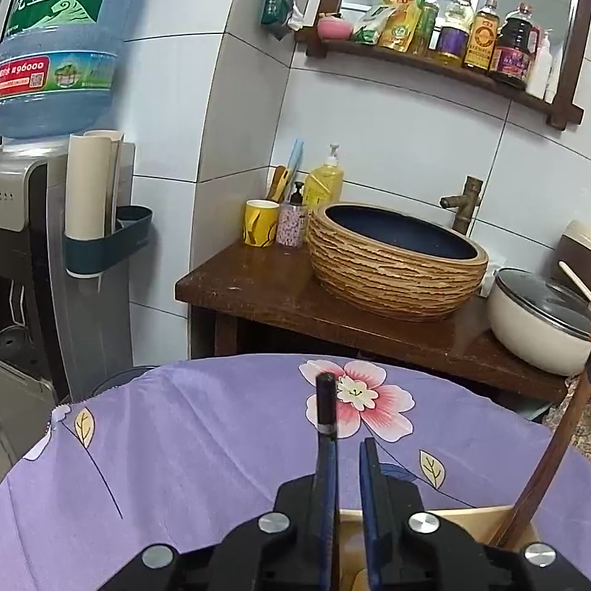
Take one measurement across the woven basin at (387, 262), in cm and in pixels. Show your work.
Actual size ≈ 33.8 cm
Edge pixels: (307, 240), (477, 288)
Apparent size = √((477 - 307)² + (288 - 240)²) = 177 px
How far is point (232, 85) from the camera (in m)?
0.586
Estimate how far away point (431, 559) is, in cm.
6.7
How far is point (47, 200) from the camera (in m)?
0.412
